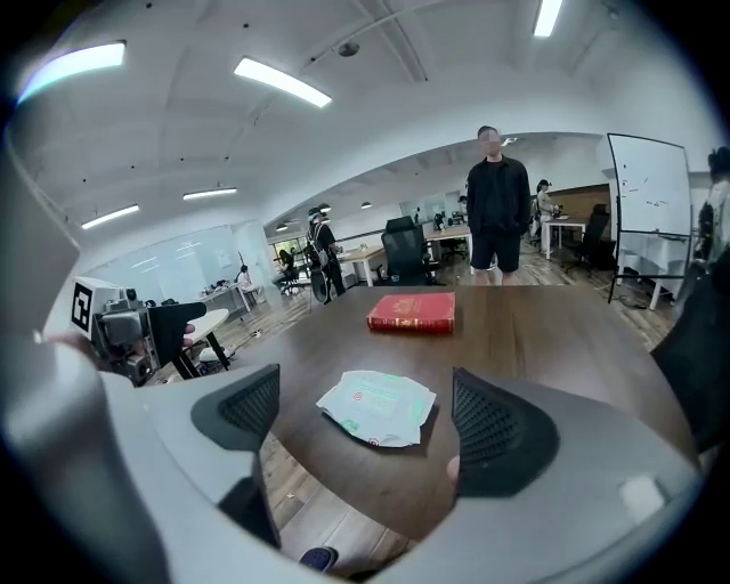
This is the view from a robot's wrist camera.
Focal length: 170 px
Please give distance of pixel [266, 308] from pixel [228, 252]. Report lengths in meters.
about 2.27 meters
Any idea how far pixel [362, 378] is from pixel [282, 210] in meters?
about 5.38 meters
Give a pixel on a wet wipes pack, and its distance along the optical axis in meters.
[376, 407], 0.27 meters
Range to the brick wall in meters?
not in this picture
